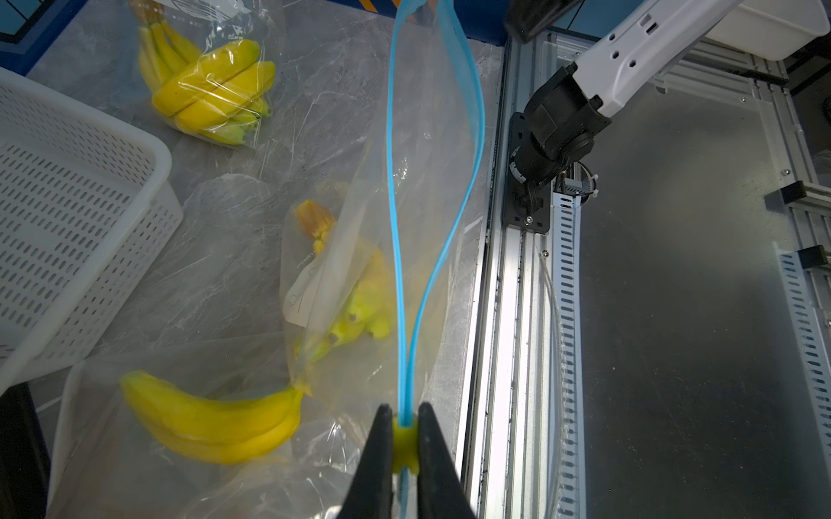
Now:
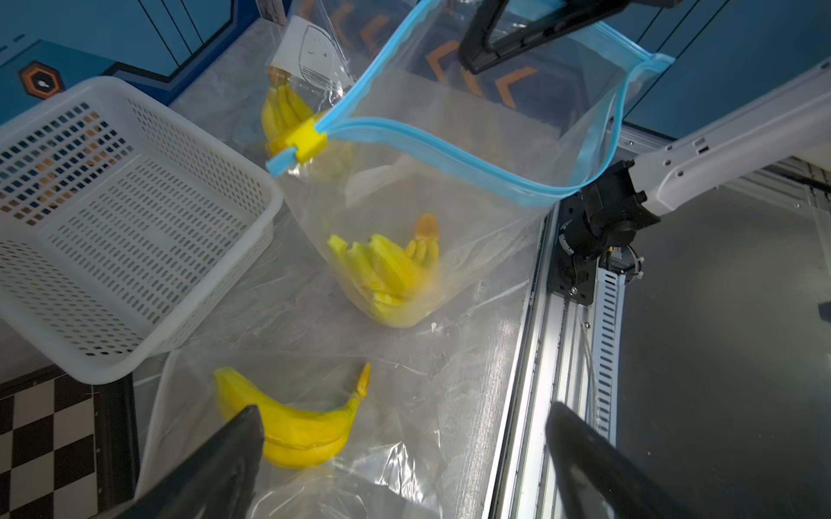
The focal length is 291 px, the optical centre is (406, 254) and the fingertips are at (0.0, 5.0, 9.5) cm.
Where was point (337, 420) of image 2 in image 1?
[276, 403]
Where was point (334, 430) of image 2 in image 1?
[273, 414]
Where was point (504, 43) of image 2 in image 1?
out of view
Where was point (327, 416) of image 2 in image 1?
[262, 401]
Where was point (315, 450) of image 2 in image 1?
[255, 440]
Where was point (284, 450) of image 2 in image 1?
[214, 448]
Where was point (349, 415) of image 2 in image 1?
[293, 396]
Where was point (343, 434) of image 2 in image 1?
[287, 417]
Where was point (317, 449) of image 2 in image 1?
[256, 439]
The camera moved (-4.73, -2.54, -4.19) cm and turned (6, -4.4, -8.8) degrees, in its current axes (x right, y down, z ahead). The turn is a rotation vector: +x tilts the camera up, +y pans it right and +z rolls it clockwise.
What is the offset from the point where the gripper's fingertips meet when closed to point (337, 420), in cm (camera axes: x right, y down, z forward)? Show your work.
Same point in image 1: (276, 403)
Lens distortion: small
Without the rotation = (276, 403) rotated by (-6, 4.4, 8.8) degrees = (272, 417)
Disparity in x = 272 - 337 = -65 px
Pixels from centre = 272 - 406 = -134 px
Depth = (focal length · move right - pixels from centre · move ahead) / disparity = (291 · (-4.73) - (-134) · (-4.19)) / (-65) = (-1376.43 - 561.46) / (-65) = -1937.89 / (-65) = 29.8 cm
Right of the camera ≈ -7.0 cm
Down from the camera ≈ 15.9 cm
From the fingertips = (right, down, depth) - fingertips = (-7.0, 15.9, 29.8) - (0.0, 5.0, 9.5) = (-7.0, 10.9, 20.3) cm
Between the fingers? no
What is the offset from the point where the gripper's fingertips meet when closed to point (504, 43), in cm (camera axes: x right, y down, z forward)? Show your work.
Same point in image 1: out of view, so can't triangulate
Depth by eye ≈ 16.5 cm
Right of the camera ≈ 5.5 cm
Down from the camera ≈ -11.2 cm
From the fingertips = (right, down, depth) - fingertips = (5.5, -11.2, 16.5) - (0.0, 5.0, 9.5) = (5.5, -16.2, 7.0) cm
Between the fingers? no
